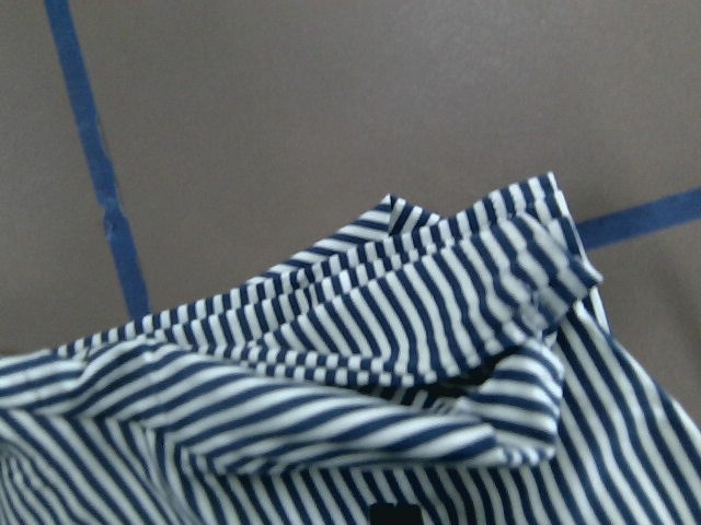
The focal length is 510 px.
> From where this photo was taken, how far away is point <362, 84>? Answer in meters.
The depth is 0.182 m.
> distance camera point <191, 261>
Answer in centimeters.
About 18.9 cm from the camera.
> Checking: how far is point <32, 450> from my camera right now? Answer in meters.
0.168 m, roughly.
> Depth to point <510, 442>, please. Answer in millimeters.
The camera is 144 mm from point <510, 442>.
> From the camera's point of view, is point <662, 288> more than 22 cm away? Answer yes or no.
no
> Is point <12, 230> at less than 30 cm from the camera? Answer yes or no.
yes
